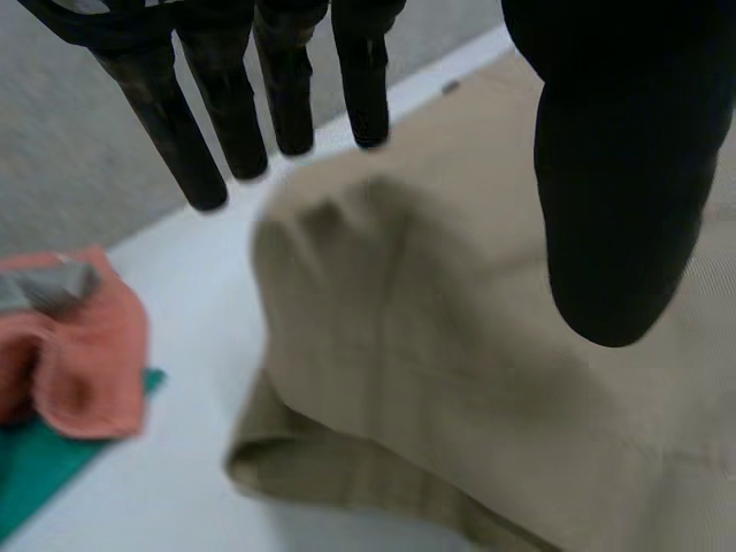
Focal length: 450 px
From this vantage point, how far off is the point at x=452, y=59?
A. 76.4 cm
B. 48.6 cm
A. 76.4 cm
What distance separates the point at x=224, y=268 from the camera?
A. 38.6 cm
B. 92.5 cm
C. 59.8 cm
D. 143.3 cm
A. 38.6 cm
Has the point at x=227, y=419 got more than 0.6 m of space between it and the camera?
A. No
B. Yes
A. No
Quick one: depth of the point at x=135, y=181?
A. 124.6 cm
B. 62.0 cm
B. 62.0 cm
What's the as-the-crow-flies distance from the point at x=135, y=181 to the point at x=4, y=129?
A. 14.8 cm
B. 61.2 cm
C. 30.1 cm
A. 14.8 cm
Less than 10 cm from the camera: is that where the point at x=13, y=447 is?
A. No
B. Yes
A. No
